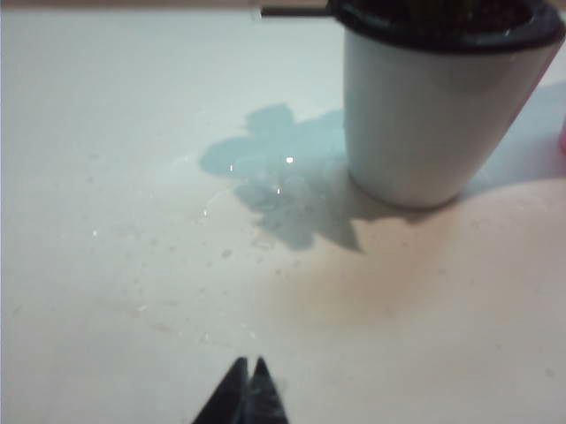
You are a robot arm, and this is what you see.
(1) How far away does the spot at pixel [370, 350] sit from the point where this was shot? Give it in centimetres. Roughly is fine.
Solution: 22 centimetres
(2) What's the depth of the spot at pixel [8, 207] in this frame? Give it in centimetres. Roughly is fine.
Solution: 28 centimetres
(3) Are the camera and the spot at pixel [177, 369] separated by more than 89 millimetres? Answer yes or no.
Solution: yes
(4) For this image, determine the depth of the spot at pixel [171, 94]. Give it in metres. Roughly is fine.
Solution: 0.41 metres
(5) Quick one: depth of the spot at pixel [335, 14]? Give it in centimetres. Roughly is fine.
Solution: 23 centimetres
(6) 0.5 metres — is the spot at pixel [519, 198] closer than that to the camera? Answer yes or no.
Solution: yes
